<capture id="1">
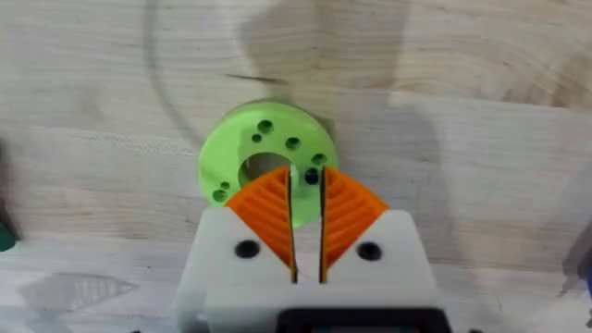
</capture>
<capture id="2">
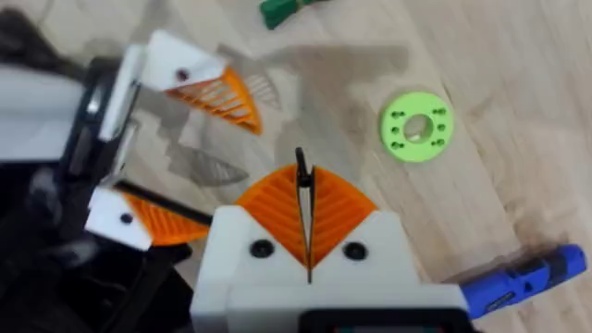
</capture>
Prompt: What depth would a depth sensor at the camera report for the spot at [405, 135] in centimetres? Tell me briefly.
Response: Looks like 43.8 cm.

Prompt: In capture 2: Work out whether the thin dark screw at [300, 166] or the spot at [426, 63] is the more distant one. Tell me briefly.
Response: I'd go with the spot at [426, 63].

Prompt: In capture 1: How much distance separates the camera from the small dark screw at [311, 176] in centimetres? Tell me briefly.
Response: Approximately 21.4 cm.

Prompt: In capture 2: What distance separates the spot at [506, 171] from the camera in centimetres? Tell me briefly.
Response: About 45.9 cm.

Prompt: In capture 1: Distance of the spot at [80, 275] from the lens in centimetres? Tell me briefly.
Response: The depth is 28.4 cm.

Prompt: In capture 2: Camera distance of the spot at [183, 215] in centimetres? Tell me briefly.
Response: 28.3 cm or so.

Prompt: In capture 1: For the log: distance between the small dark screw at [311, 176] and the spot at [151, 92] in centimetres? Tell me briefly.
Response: About 11.2 cm, straight-line.

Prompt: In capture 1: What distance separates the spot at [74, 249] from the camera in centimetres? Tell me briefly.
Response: That's 27.0 cm.

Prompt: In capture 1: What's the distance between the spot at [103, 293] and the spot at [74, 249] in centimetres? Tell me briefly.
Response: It comes to 5.2 cm.

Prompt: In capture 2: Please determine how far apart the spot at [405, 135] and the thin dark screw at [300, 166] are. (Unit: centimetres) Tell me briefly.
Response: About 28.7 cm apart.

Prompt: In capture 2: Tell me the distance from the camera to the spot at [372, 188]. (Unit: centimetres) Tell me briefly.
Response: It's 46.2 cm away.

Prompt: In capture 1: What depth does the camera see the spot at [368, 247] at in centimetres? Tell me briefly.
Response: Close to 12.3 cm.

